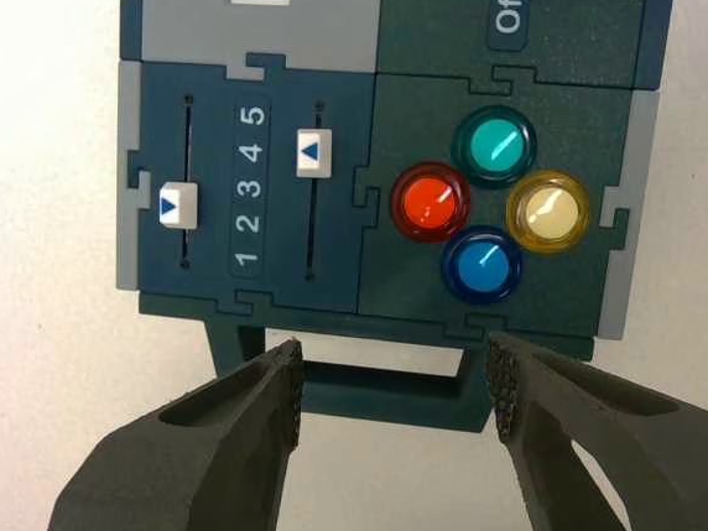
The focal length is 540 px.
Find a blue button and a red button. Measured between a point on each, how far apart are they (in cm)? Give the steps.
Blue button: at (482, 265), depth ≈ 20.9 cm
Red button: at (428, 201), depth ≈ 20.8 cm
Offset across the image ≈ 3.3 cm
Depth offset = 20.9 − 20.8 = 0.1 cm
Total distance = √(offset across the image² + depth offset²) = √(3.3² + 0.1²) = 3.3 cm
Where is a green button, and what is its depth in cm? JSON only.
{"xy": [495, 145], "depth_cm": 20.2}
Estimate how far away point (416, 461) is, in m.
0.325
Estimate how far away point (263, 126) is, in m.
0.220
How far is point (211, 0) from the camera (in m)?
0.216
